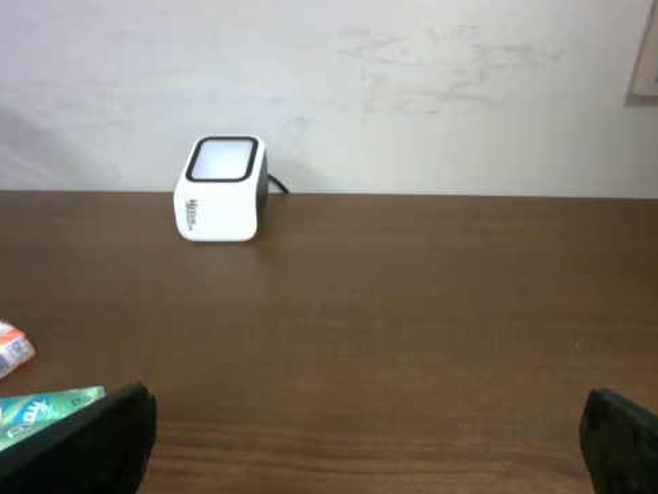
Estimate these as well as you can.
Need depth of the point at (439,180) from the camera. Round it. Close to 24 in.
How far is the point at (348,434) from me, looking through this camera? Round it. It's roughly 11 in from the lens.
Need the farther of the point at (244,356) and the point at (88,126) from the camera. It would be the point at (88,126).
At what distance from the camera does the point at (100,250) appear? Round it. It's about 20 in away.
